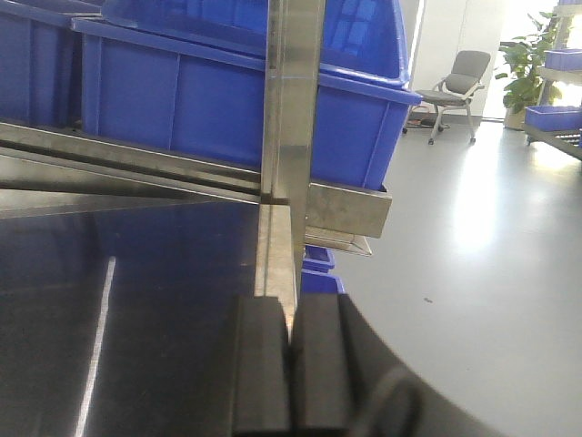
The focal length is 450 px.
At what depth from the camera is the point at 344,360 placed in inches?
3.62

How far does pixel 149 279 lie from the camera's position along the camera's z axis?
41.0cm

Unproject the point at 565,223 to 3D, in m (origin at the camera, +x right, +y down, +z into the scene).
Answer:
(1.647, 0.122, 2.729)

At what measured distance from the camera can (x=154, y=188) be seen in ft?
1.94

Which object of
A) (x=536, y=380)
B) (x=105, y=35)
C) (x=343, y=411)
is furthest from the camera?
(x=536, y=380)

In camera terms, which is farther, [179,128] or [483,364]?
[483,364]

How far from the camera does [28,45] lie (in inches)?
23.61

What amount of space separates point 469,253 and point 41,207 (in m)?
2.10

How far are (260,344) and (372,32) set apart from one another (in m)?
0.85

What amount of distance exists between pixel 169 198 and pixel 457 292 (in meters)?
1.60

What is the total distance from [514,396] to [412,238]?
1.09 m

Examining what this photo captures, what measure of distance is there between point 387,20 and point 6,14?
567mm

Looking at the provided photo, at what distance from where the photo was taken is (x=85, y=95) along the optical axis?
60.9 cm

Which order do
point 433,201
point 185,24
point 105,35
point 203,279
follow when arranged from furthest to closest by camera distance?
point 433,201 > point 185,24 > point 105,35 > point 203,279

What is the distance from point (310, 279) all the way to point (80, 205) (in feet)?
2.51

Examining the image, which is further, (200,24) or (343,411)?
(200,24)

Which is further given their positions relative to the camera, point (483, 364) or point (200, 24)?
point (483, 364)

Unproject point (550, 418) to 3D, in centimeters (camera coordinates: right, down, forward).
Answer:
(73.8, 61.3, 128.8)

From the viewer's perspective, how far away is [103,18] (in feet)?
1.91

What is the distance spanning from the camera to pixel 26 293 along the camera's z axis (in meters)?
0.38

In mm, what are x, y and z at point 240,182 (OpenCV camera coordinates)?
(-70, -28, 618)

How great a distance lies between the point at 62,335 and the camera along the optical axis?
1.091ft

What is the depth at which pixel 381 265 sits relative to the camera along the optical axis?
81.56 inches
